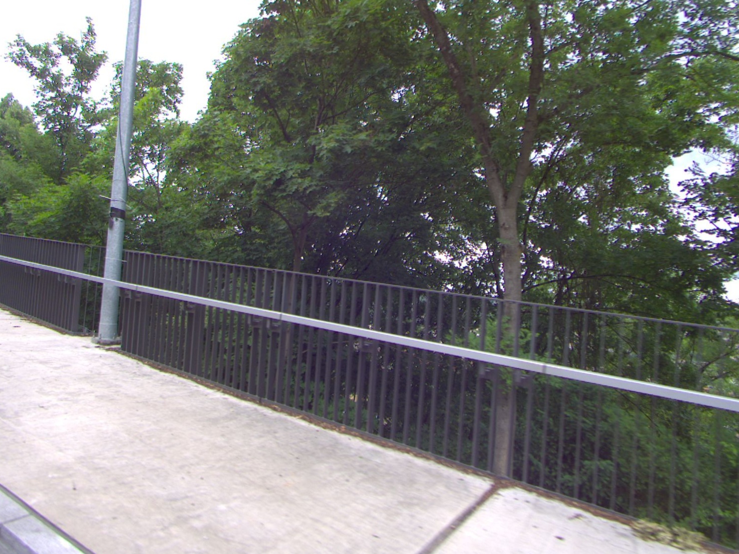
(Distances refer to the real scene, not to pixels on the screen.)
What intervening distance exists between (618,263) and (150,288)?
9577 millimetres

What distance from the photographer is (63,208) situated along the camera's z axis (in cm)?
972

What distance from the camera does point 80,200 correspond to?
31.5ft

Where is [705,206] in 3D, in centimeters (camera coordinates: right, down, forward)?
(627, -127, 948)

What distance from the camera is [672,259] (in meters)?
9.82

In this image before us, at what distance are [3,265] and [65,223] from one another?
132 cm

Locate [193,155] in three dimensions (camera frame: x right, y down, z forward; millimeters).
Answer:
(-3436, -2285, 9491)

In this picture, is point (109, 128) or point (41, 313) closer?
point (41, 313)

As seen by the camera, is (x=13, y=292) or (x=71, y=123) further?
(x=71, y=123)

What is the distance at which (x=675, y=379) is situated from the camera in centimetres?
1270

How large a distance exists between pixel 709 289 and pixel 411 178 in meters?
7.04

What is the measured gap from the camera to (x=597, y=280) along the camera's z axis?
500 inches

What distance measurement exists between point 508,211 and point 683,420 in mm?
11528

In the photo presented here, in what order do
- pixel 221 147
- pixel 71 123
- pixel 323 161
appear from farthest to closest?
pixel 71 123, pixel 221 147, pixel 323 161

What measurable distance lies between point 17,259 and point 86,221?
160 cm

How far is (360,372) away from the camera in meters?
12.6

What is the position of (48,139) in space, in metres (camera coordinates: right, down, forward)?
(-10.78, -4.42, 16.10)

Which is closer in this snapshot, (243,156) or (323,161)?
(323,161)

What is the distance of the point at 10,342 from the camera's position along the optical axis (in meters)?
6.20

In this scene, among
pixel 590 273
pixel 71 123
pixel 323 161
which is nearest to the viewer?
pixel 323 161

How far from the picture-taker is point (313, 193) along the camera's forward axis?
7.45m

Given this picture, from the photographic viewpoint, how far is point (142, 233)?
12014 mm

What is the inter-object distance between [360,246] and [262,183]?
526cm
